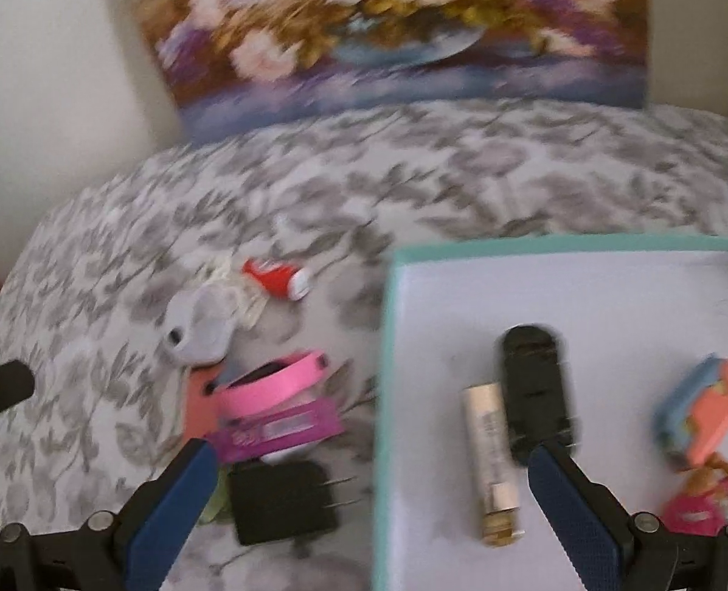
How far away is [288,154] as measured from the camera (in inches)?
15.23

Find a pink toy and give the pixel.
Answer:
(722, 497)

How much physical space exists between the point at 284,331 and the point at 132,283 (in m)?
0.205

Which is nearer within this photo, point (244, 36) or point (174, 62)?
point (244, 36)

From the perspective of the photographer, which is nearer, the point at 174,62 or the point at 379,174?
the point at 379,174

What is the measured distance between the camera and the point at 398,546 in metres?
0.160

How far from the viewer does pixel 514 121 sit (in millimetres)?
335

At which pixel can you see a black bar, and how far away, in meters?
(537, 390), 0.165 meters

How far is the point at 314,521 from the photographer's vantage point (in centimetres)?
15.8

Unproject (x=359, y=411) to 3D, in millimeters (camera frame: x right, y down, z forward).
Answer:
(-3, 68, 212)

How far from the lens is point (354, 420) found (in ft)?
0.687

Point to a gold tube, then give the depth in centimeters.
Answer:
(491, 463), 15.6 centimeters

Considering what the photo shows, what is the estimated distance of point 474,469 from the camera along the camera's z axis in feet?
0.574

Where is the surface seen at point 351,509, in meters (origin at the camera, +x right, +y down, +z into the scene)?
(-0.007, 0.116, 0.180)

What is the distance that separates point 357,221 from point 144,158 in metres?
0.514

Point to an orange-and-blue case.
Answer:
[704,414]

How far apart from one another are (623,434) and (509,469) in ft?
0.249

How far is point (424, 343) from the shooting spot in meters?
0.223

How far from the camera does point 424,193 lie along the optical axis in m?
0.298

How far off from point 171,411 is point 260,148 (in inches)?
12.34

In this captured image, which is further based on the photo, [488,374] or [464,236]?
[464,236]
